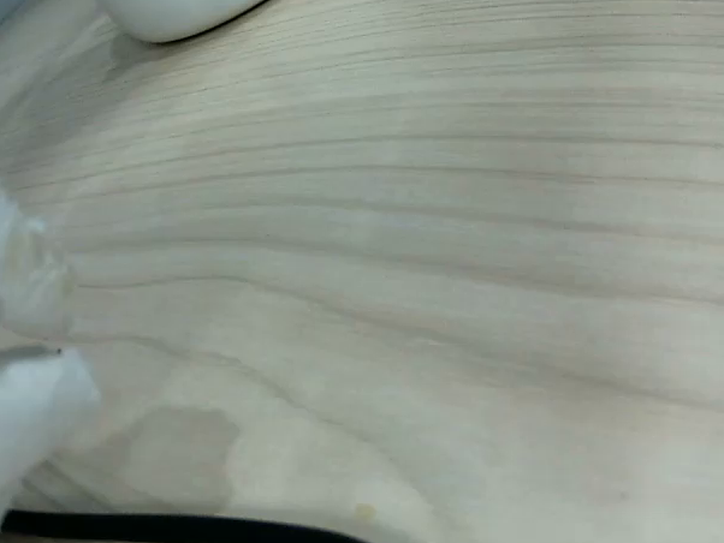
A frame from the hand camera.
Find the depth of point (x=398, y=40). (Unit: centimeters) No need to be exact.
Around 13 cm.
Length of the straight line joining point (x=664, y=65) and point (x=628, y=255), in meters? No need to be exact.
My estimate is 0.04 m.
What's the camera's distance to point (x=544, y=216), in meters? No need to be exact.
I'd say 0.09 m.
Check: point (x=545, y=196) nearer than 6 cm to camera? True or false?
false
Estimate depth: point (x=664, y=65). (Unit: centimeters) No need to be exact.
10 cm, roughly.
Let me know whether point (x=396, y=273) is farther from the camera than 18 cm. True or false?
false
